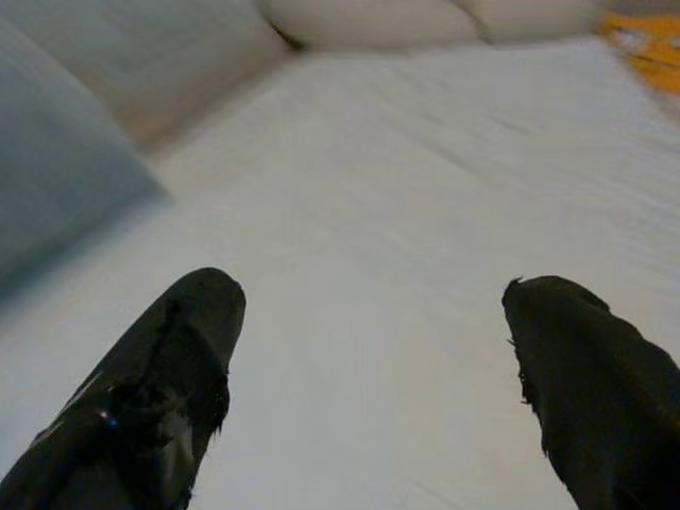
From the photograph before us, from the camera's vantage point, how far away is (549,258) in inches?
14.33

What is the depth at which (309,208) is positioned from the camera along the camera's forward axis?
0.476m

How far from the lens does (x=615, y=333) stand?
72 mm

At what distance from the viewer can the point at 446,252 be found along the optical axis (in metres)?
0.388

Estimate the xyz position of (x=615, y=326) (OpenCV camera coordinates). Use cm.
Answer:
(4.7, 1.3, 7.4)

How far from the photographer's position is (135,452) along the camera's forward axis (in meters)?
0.059

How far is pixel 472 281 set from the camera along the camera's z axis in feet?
1.157

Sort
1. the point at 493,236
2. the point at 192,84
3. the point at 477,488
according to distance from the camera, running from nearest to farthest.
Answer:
the point at 477,488, the point at 493,236, the point at 192,84

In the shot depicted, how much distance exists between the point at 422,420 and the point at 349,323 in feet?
0.311

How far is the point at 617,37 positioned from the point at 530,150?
50.7 centimetres

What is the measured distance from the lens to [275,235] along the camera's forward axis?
44.3 cm

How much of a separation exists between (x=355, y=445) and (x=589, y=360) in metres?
0.208

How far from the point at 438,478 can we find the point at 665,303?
0.703ft

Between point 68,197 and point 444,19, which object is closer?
point 68,197

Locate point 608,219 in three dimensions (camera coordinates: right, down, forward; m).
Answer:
(0.249, -0.030, 0.397)

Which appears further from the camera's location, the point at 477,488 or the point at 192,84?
the point at 192,84

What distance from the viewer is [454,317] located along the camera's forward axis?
0.324m

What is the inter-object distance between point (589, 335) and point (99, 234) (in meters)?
0.506

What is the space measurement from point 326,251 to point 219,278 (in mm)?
312

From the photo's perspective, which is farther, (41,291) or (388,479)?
(41,291)

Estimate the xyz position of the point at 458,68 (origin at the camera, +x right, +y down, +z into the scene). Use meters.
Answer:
(0.225, -0.344, 0.809)

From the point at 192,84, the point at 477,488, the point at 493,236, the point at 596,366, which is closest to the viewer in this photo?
the point at 596,366

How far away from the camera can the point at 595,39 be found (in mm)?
844
